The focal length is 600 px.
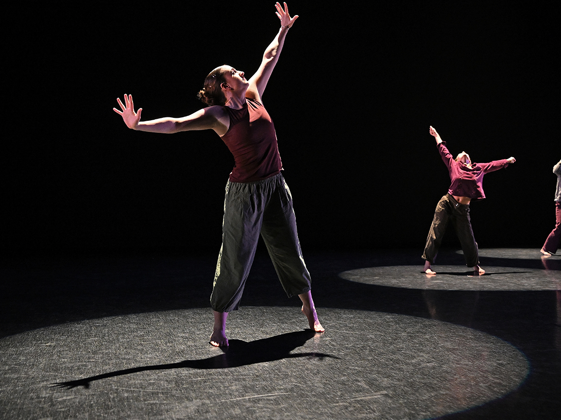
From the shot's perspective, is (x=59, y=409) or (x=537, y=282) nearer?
(x=59, y=409)

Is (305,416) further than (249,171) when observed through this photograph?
No

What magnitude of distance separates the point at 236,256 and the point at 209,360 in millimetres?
555

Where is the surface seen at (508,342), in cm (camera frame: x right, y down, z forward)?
(111, 65, 290)

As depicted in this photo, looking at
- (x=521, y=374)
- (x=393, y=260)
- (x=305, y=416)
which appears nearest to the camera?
(x=305, y=416)

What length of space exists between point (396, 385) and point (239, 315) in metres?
1.66

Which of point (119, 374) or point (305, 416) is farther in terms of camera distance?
point (119, 374)

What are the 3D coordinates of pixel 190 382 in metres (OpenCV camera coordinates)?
(-0.35, 0.67, 2.31)

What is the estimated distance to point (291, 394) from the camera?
214 cm

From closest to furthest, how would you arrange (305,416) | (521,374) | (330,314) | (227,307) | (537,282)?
(305,416) < (521,374) < (227,307) < (330,314) < (537,282)

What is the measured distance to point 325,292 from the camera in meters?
4.70

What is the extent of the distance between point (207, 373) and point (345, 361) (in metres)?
0.59

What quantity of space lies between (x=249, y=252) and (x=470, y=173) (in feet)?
11.1

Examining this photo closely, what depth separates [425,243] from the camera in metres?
9.83

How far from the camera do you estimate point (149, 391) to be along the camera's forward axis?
7.24 feet

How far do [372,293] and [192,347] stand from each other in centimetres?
197

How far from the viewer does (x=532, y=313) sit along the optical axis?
143 inches

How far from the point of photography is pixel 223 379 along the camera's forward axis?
234 cm

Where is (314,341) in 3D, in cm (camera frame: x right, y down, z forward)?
(17, 66, 297)

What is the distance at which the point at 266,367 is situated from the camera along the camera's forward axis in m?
2.51

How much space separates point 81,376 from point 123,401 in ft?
1.33

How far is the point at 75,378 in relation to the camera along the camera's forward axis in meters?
2.39

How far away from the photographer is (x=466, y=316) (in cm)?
357
